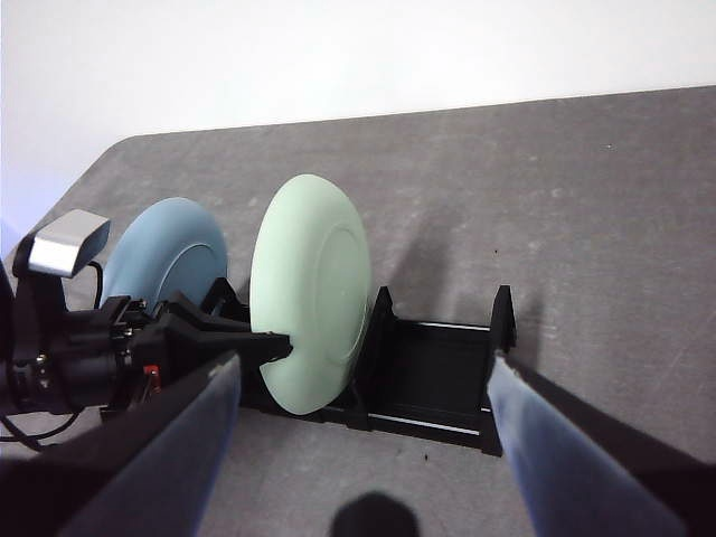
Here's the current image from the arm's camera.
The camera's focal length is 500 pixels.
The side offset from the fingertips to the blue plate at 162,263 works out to 0.177 meters left.
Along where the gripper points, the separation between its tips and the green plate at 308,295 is 0.205 meters.
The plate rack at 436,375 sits 0.358 meters from the gripper's fingertips.
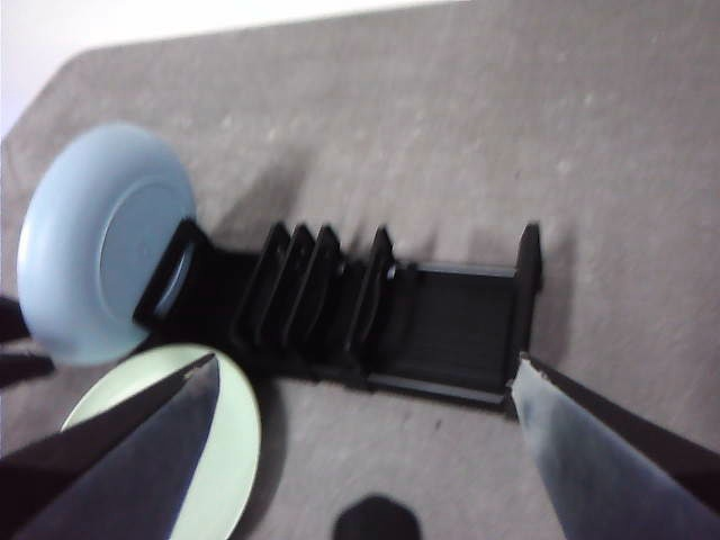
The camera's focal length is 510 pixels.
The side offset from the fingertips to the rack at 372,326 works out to 0.004 meters right.
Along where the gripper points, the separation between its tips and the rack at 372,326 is 0.241 meters.
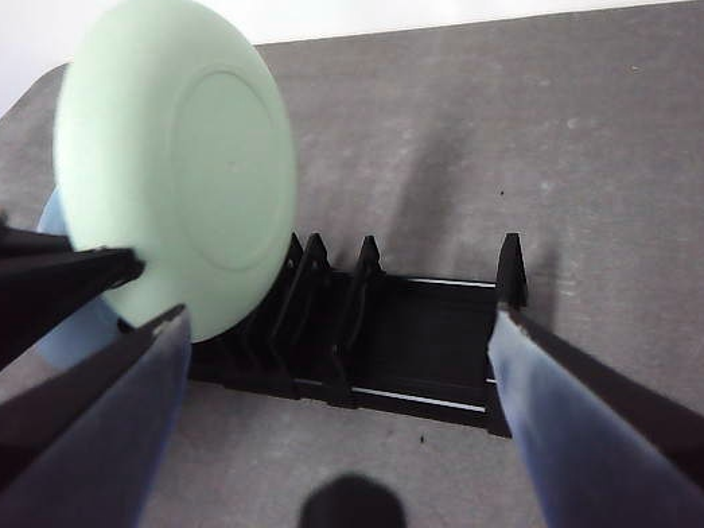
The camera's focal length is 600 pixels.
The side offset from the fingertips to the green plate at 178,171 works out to 0.091 meters left.
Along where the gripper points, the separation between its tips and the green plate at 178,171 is 0.204 meters.
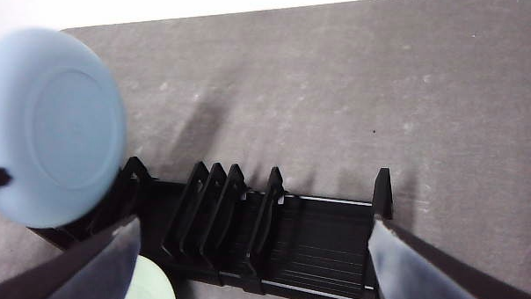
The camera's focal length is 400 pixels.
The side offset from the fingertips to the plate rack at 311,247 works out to 0.060 meters right.
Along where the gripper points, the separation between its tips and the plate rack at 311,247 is 0.244 meters.
